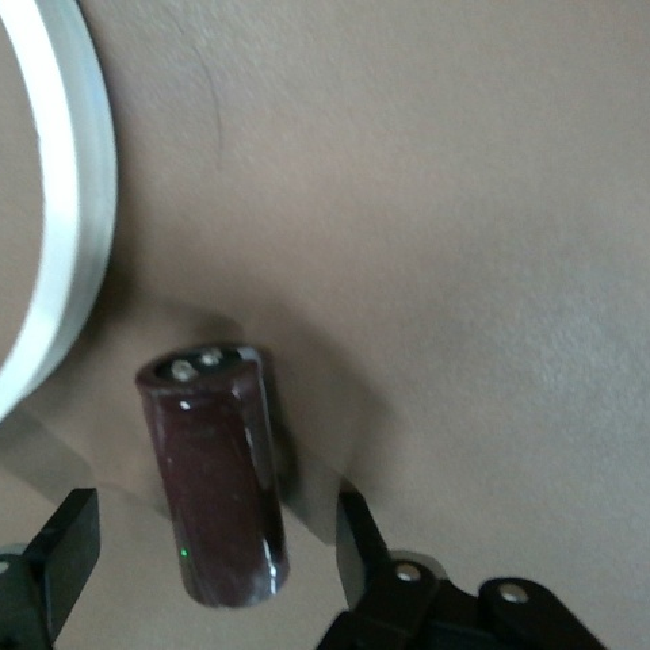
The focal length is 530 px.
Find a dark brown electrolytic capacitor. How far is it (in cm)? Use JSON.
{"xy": [203, 393], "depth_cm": 11.2}
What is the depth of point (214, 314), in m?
0.136
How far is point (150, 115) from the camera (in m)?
0.122
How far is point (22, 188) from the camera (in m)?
0.131
